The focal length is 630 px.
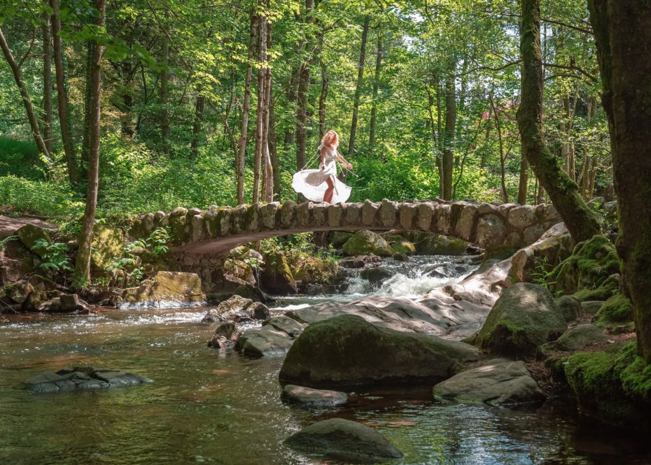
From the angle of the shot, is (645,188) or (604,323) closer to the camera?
(645,188)

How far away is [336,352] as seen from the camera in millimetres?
5621

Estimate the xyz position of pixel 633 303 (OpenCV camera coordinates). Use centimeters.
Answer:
(180, 41, 369)

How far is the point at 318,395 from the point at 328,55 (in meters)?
18.1

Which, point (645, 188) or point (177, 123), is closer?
point (645, 188)

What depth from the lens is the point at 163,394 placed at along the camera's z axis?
17.6 ft

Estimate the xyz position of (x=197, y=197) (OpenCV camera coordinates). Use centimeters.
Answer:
(-383, -104, 1886)

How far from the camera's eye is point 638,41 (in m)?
3.44

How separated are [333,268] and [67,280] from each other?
693 cm

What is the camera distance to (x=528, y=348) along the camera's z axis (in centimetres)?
554

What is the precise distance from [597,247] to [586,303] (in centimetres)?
96

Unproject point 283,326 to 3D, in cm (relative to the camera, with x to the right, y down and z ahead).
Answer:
(-54, 122, 816)

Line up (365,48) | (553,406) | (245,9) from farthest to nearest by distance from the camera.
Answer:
(365,48)
(245,9)
(553,406)

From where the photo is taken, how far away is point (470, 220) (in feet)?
41.2

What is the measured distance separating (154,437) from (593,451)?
105 inches

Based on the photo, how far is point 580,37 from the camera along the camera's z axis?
1299 centimetres

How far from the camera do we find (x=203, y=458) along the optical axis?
3.59 meters

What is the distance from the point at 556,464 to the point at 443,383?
5.76ft

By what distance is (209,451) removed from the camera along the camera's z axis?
3.72m

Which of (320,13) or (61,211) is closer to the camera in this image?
(61,211)

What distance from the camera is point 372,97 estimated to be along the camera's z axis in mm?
25344

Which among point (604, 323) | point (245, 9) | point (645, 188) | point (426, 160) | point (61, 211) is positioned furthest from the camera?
point (426, 160)

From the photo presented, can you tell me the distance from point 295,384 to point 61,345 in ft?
13.1
